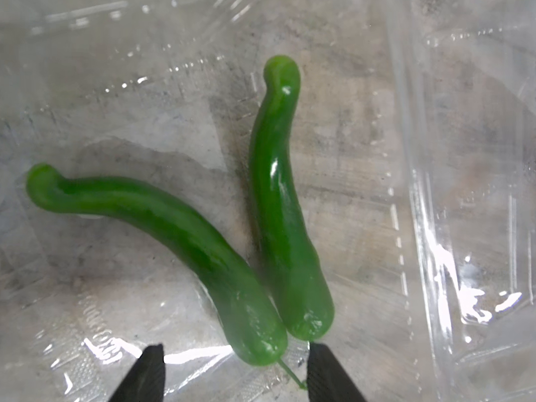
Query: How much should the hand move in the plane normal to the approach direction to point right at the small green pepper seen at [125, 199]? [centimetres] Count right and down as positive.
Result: -3.5, -3.5
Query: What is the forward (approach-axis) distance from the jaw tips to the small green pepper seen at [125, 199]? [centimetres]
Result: 2.7
